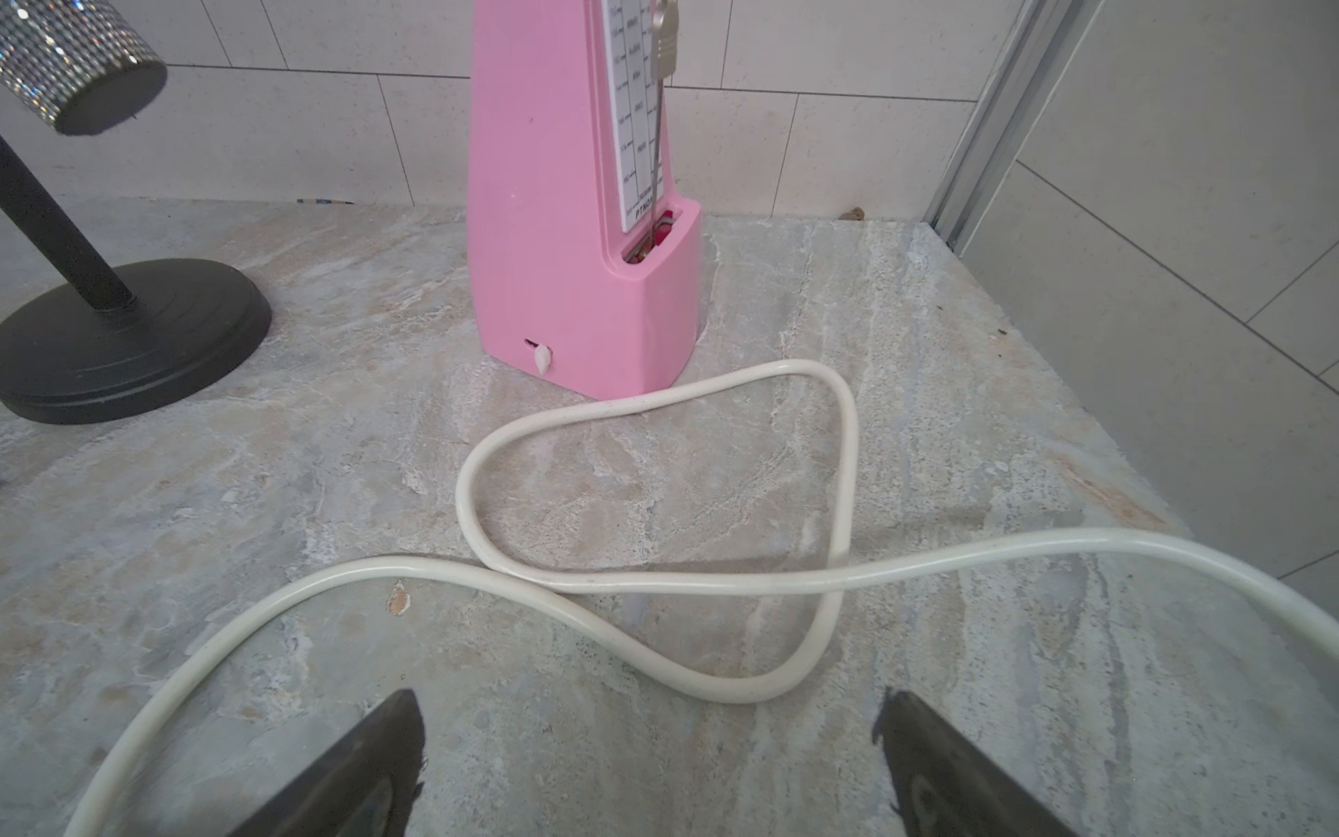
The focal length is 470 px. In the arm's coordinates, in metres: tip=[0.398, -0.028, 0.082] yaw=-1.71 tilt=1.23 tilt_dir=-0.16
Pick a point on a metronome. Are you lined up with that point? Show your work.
Metronome: pixel (581, 217)
Going straight down, the gripper lands at: (641, 787)
Gap right in the picture ≈ -0.030 m
Gap up in the picture ≈ 0.161 m
Picture right, in the arm's axes = (cos(yaw), sin(yaw)) = (cos(-1.71), sin(-1.71)) = (-0.139, -0.990)
Picture up, in the arm's axes = (-sin(yaw), cos(yaw)) = (0.990, -0.139)
Move = gap right · picture right + gap up · picture up = -0.030 · (-0.139, -0.990) + 0.161 · (0.990, -0.139) = (0.164, 0.007) m
Target = tip + move = (0.398, -0.028) + (0.164, 0.007) = (0.562, -0.021) m
Distance to move = √(0.164² + 0.007²) = 0.164 m
Lined up (within 0.02 m)? 0.164 ≥ 0.02, so no
